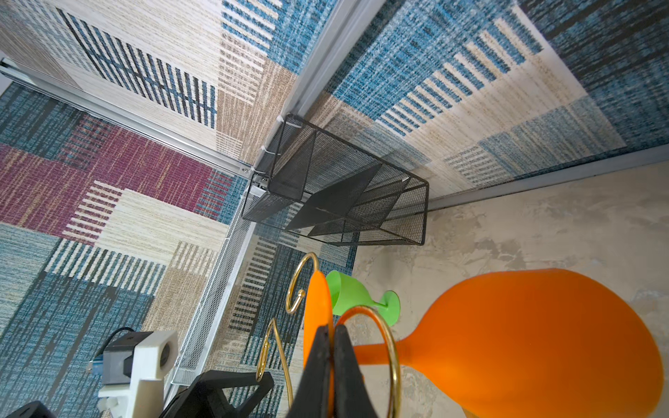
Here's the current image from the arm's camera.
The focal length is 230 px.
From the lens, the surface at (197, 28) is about 311 millimetres away.
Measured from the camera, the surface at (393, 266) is 599 millimetres away.
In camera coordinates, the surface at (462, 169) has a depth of 448 millimetres.
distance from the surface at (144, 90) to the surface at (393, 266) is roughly 657 millimetres
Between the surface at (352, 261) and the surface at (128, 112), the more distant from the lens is the surface at (352, 261).
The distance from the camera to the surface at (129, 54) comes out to 384 millimetres.
